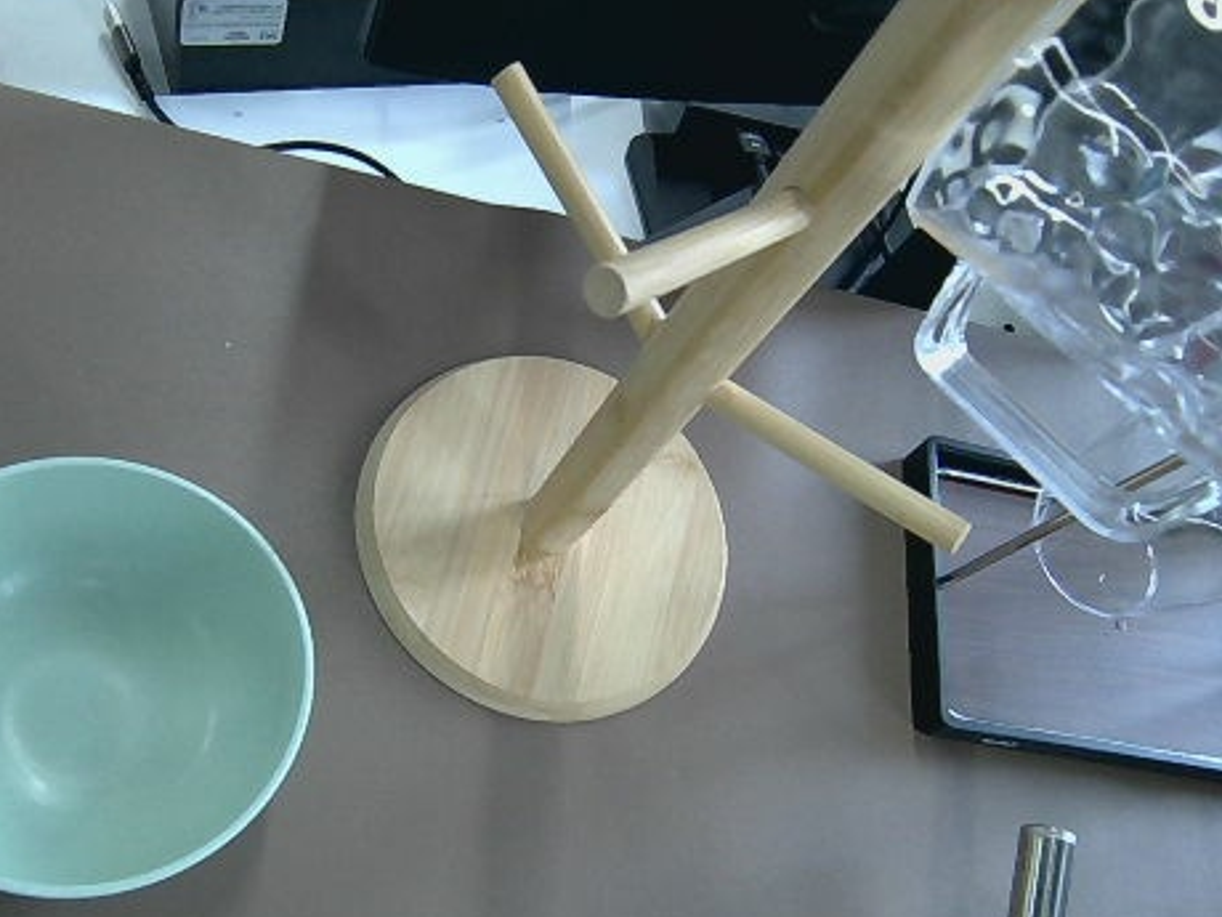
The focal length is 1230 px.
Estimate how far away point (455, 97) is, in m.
0.67
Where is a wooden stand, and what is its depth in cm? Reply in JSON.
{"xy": [543, 538], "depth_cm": 45.4}
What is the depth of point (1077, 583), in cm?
54.1
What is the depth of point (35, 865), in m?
0.35
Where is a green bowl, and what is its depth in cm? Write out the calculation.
Location: (73, 676)
Opposite edges: (70, 458), (70, 899)
Apparent size = 899 - 458 = 441 px
Actual size ~ 13.3 cm
Distance = focal length * actual size / apparent size = 1230 * 13.3 / 441 = 37.1 cm
